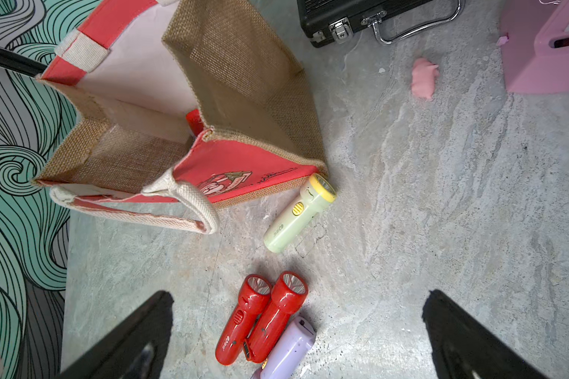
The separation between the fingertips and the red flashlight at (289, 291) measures 264 millimeters.
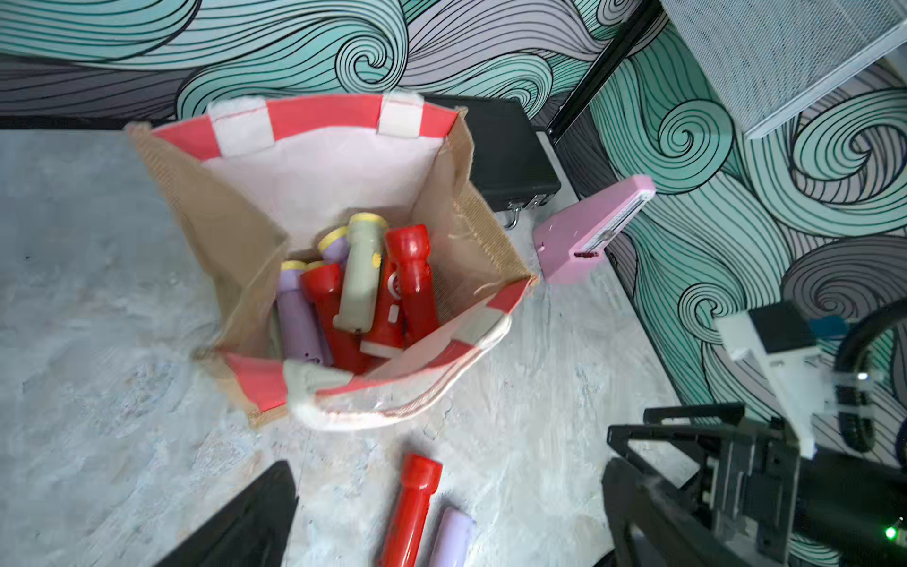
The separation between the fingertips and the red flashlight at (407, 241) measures 250 millimeters.
